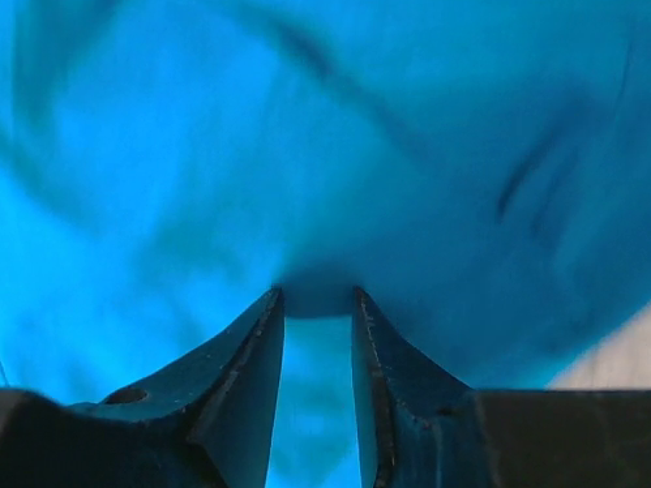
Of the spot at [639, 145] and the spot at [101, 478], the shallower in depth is the spot at [101, 478].
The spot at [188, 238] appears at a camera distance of 5.9 inches.
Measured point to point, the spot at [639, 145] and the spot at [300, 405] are 4.9 inches apart.
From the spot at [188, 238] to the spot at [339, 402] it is 2.9 inches.
